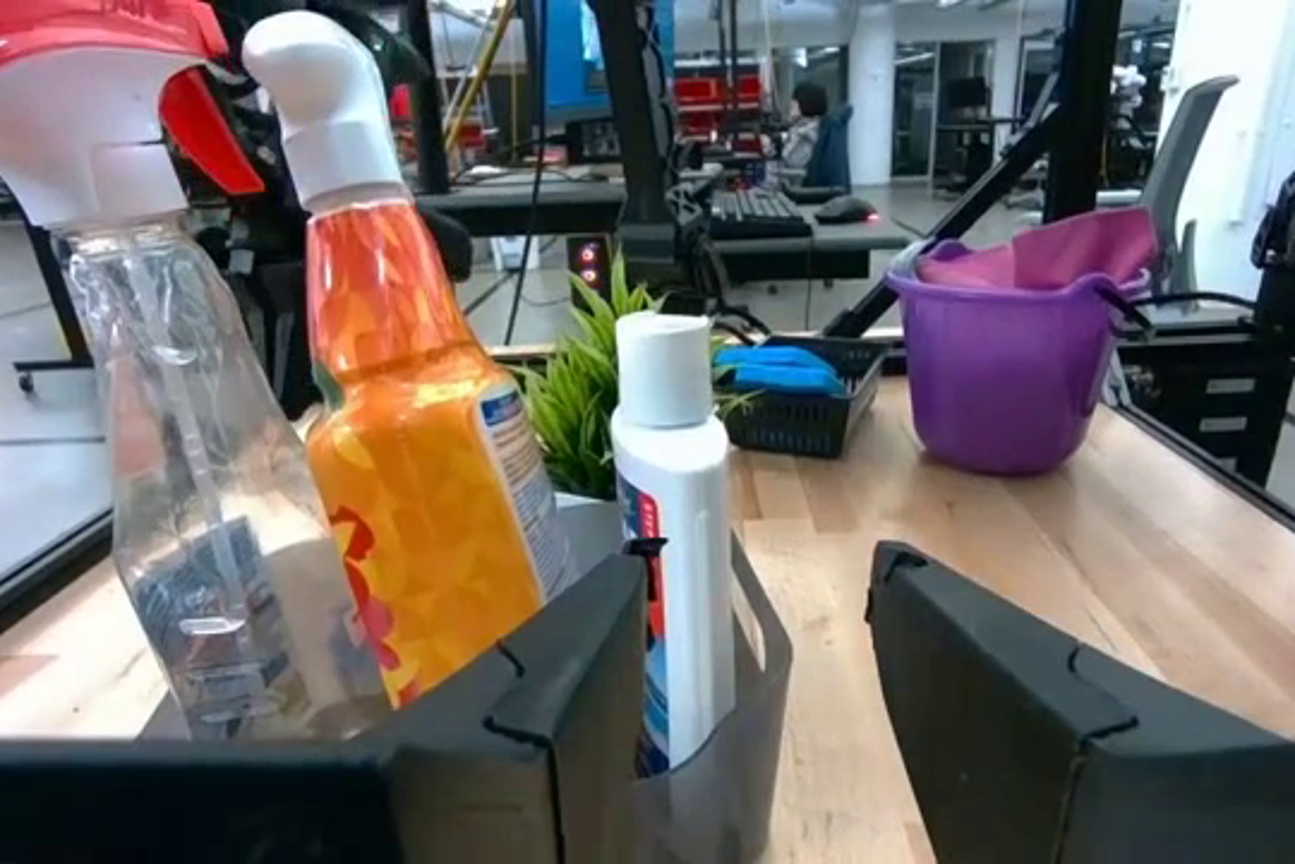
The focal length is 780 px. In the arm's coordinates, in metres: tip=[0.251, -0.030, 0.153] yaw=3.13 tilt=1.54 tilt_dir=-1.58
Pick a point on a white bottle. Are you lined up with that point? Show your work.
White bottle: pixel (667, 430)
Going straight down, the gripper lands: below the picture
Error right in the picture ≈ -0.018 m
Error up in the picture ≈ 0.108 m
Picture right, in the arm's axes = (cos(yaw), sin(yaw)) = (cos(3.13), sin(3.13)) = (-1.000, 0.012)
Picture up, in the arm's axes = (-sin(yaw), cos(yaw)) = (-0.012, -1.000)
Move = error right × picture right + error up × picture up = -0.018 × (-1.000, 0.012) + 0.108 × (-0.012, -1.000) = (0.017, -0.108) m
Goal = tip + move = (0.251, -0.030) + (0.017, -0.108) = (0.268, -0.138) m
Length of the move = √(0.017² + (-0.108)²) = 0.109 m
Lined up (within 0.02 m)? 0.109 ≥ 0.02, so no
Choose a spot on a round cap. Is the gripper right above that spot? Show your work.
Round cap: pixel (663, 339)
Going straight down, the gripper lands: below the picture
Error right in the picture ≈ -0.018 m
Error up in the picture ≈ 0.111 m
Picture right, in the arm's axes = (cos(yaw), sin(yaw)) = (cos(3.13), sin(3.13)) = (-1.000, 0.012)
Picture up, in the arm's axes = (-sin(yaw), cos(yaw)) = (-0.012, -1.000)
Move = error right × picture right + error up × picture up = -0.018 × (-1.000, 0.012) + 0.111 × (-0.012, -1.000) = (0.017, -0.111) m
Goal = tip + move = (0.251, -0.030) + (0.017, -0.111) = (0.268, -0.141) m
Length of the move = √(0.017² + (-0.111)²) = 0.112 m
Lined up (within 0.02 m)? 0.112 ≥ 0.02, so no
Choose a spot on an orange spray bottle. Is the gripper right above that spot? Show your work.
Orange spray bottle: pixel (423, 447)
Going straight down, the gripper lands: below the picture
Error right in the picture ≈ -0.086 m
Error up in the picture ≈ 0.105 m
Picture right, in the arm's axes = (cos(yaw), sin(yaw)) = (cos(3.13), sin(3.13)) = (-1.000, 0.012)
Picture up, in the arm's axes = (-sin(yaw), cos(yaw)) = (-0.012, -1.000)
Move = error right × picture right + error up × picture up = -0.086 × (-1.000, 0.012) + 0.105 × (-0.012, -1.000) = (0.085, -0.106) m
Goal = tip + move = (0.251, -0.030) + (0.085, -0.106) = (0.336, -0.136) m
Length of the move = √(0.085² + (-0.106)²) = 0.136 m
Lined up (within 0.02 m)? 0.136 ≥ 0.02, so no
